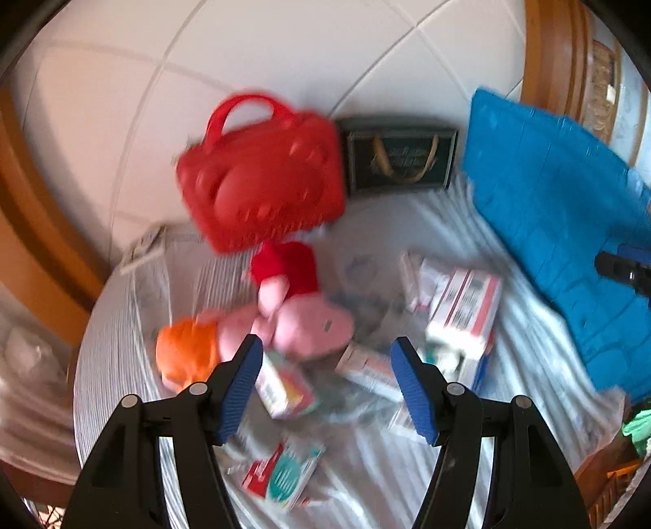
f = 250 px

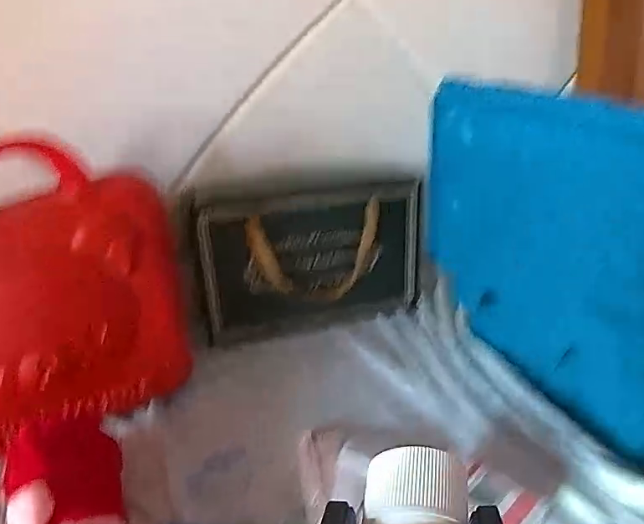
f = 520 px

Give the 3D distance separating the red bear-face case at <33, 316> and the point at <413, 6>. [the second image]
627 mm
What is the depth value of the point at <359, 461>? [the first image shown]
242 mm
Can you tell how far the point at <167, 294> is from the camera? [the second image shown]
459 mm
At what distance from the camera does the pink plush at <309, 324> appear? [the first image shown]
299 mm
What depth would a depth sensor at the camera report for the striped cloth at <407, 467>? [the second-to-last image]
228 mm
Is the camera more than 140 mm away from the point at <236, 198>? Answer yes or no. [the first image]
yes
